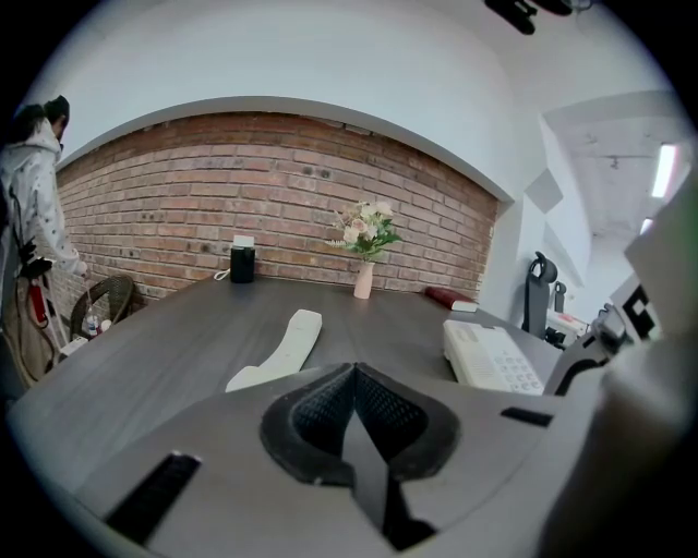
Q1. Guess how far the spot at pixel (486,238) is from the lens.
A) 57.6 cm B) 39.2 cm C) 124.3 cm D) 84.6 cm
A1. D

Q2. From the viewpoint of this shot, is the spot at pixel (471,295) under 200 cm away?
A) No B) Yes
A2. B

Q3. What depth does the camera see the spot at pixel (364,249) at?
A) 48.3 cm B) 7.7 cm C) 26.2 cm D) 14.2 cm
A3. A

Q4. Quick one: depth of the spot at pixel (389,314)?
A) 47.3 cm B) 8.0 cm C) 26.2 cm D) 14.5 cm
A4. A

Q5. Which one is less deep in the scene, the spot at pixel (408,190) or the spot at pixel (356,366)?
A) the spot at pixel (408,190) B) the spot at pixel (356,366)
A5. B

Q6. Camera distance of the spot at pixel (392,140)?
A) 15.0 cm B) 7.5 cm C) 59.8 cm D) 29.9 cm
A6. C

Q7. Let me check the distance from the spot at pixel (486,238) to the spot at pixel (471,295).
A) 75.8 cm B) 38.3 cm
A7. B

